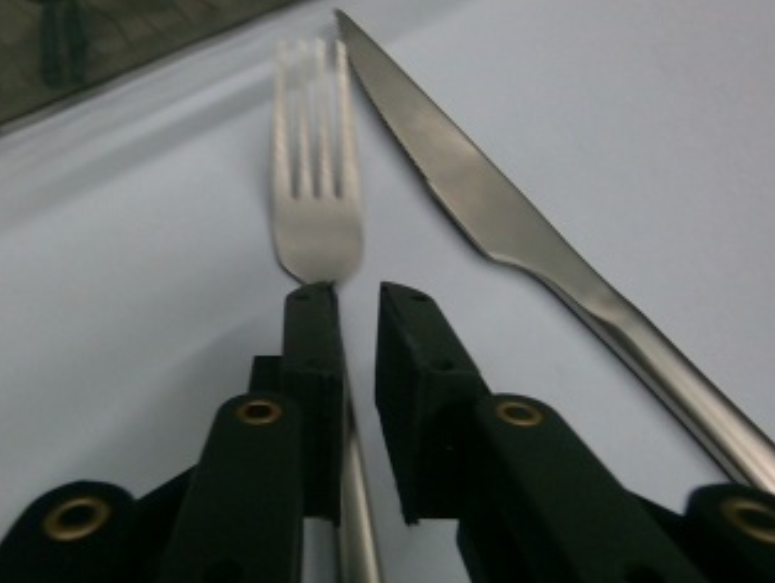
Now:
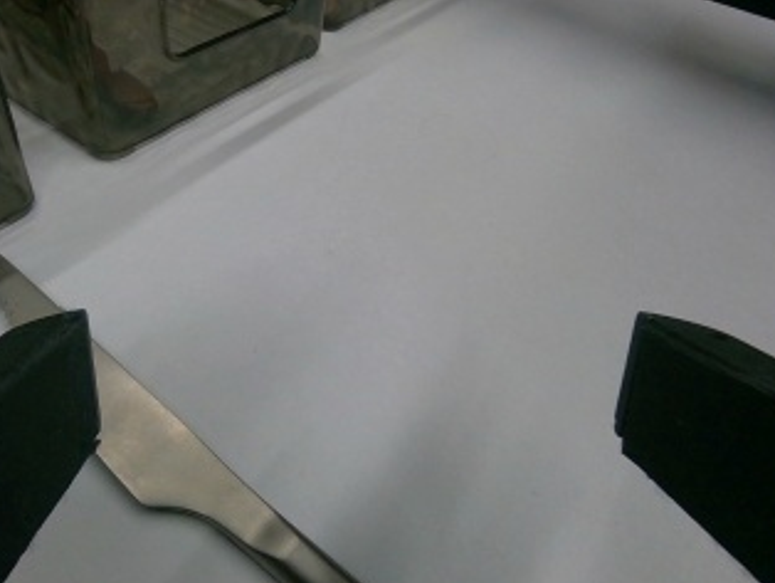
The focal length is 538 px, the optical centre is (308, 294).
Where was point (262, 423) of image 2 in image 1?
[594, 209]
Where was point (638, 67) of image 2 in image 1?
out of view
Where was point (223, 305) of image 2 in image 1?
[552, 95]
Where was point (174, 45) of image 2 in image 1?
out of view
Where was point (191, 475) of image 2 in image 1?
[528, 238]
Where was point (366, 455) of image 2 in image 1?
[700, 259]
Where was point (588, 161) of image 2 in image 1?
out of view
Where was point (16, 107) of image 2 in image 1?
out of view
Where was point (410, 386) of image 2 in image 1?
[752, 206]
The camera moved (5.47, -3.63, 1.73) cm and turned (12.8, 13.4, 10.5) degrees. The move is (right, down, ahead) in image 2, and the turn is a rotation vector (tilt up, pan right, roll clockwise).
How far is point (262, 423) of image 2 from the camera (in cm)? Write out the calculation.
In image 1: (594, 209)
Lens distortion: small
Without the rotation = (594, 209) rotated by (-12.8, -13.4, -10.5) degrees = (438, 297)
Parallax in x = 438 − 262 = 176 px
Pixels from centre = 438 − 308 = 130 px
Depth = (focal length × move right − pixels from centre × move ahead) ÷ parallax = (538 × 5.47 − 130 × 1.73) ÷ 176 = (2942.86 − 224.9) ÷ 176 = 2717.96 ÷ 176 = 15.4 cm
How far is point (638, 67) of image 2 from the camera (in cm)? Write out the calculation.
In image 1: out of view, so can't triangulate
Estimated depth ≈ 34.4 cm
